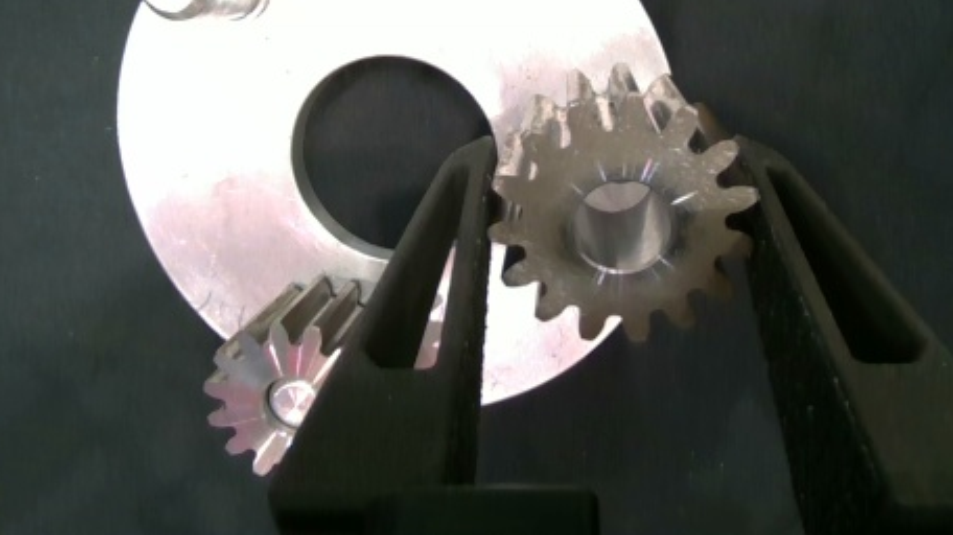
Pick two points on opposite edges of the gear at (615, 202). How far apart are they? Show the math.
True size: about 3.7 cm
Endpoints: (504, 154), (730, 252)
Size in pixels = sqrt((730 - 504)^2 + (252 - 154)^2) = 246 px
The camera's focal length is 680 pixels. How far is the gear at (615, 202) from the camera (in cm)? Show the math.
Distance = focal length * true size / size in pixels = 680 * 3.7 / 246 = 10.2 cm
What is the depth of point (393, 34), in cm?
16.0
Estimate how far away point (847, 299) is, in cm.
8.9
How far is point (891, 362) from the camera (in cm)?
8.1
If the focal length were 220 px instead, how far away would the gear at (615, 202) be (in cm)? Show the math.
Distance = focal length * true size / size in pixels = 220 * 3.7 / 246 = 3.3 cm
